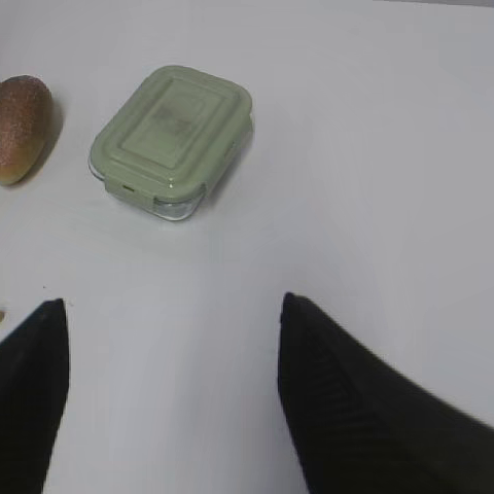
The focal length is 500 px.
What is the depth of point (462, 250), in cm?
40.5
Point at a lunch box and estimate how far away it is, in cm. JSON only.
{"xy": [170, 135], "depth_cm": 41.1}
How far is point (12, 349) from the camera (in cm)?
9.3
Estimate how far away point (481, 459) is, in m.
0.061
